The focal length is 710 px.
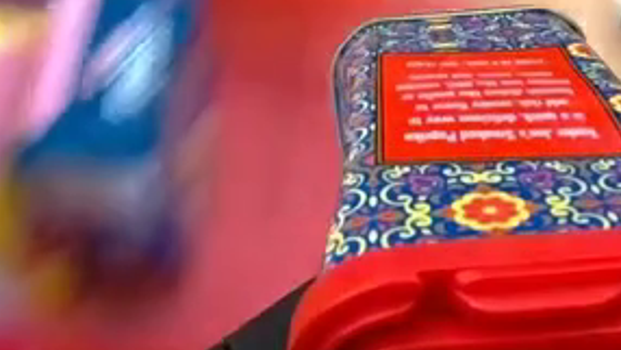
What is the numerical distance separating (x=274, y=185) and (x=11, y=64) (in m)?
0.151

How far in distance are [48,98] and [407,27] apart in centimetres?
14.1

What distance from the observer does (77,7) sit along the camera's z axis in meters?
0.236

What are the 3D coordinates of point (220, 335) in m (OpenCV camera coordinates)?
(-0.037, 0.071, 0.325)

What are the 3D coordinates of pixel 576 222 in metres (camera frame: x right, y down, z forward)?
(0.025, 0.004, 0.062)

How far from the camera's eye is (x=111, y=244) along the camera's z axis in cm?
27.8

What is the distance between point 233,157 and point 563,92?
283 millimetres

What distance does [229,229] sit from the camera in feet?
1.134

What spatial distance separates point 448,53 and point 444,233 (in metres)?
0.046

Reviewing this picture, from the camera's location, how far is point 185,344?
32.2 cm

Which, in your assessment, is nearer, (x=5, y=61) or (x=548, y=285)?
(x=548, y=285)

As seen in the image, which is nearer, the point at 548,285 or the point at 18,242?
the point at 548,285

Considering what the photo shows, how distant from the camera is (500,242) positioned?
0.200 feet

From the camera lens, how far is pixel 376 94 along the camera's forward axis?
93 millimetres

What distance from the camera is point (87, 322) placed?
12.72 inches

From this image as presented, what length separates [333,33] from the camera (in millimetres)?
364

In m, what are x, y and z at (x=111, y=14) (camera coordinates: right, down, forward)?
(-0.060, -0.051, 0.236)

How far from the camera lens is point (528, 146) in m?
0.076

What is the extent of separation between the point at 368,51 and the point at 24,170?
0.479ft

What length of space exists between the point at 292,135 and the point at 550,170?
30.1cm

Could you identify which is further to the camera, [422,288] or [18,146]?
[18,146]
